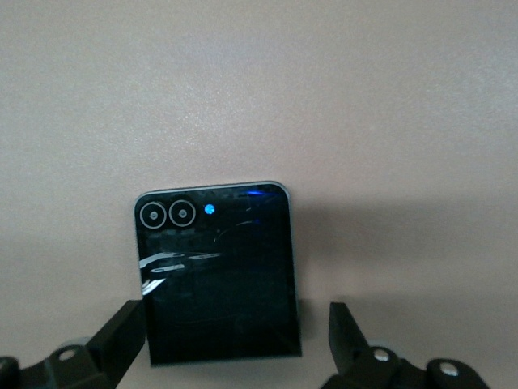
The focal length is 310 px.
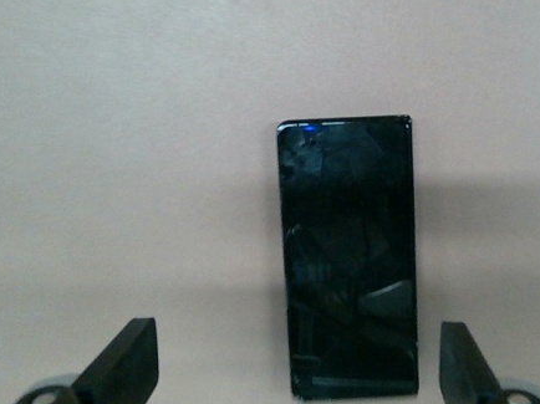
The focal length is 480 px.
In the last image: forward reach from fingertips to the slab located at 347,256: 87 millimetres
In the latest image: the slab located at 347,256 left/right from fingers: 18 millimetres to the right
